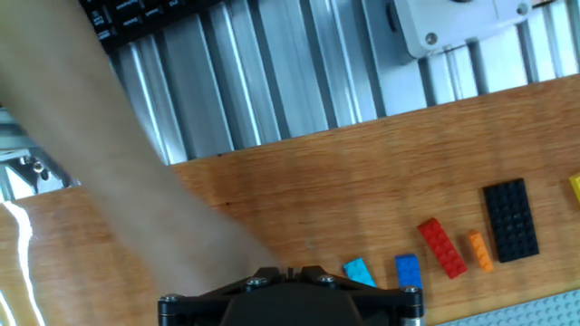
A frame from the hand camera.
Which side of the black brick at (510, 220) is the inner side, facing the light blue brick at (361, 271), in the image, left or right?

Left.

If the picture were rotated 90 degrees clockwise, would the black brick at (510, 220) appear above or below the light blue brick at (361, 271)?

Below.

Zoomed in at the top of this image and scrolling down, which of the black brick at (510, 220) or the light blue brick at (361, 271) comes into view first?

The black brick.

